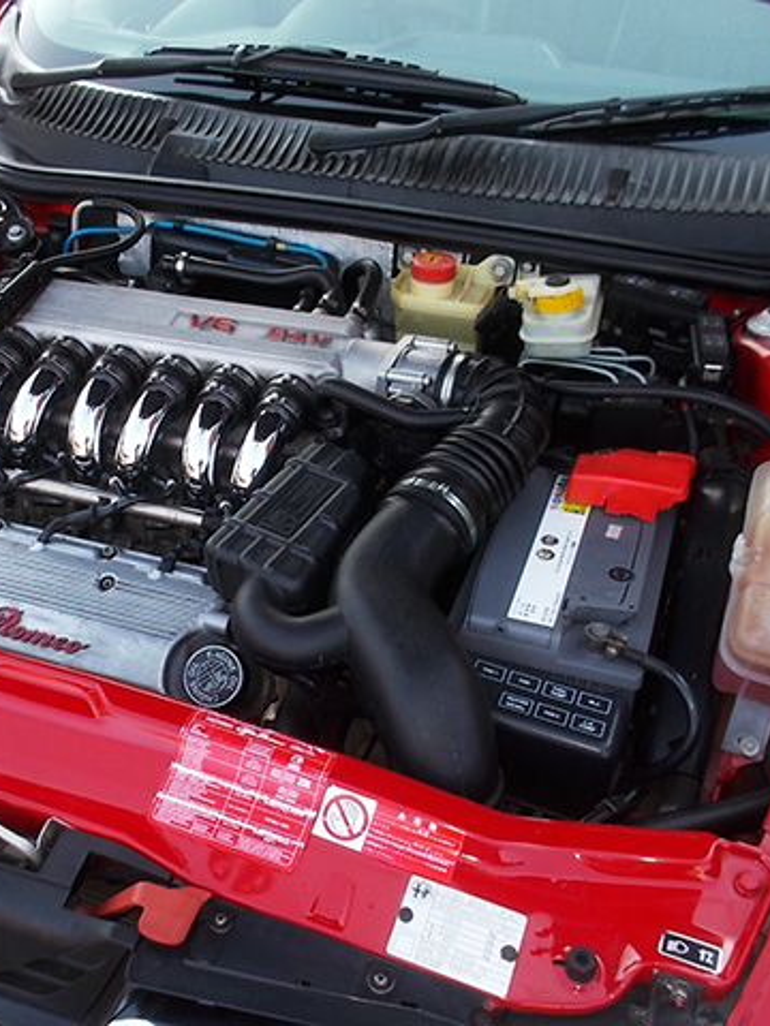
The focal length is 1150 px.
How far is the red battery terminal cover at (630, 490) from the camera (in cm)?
116.7
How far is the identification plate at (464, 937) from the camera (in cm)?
79.9
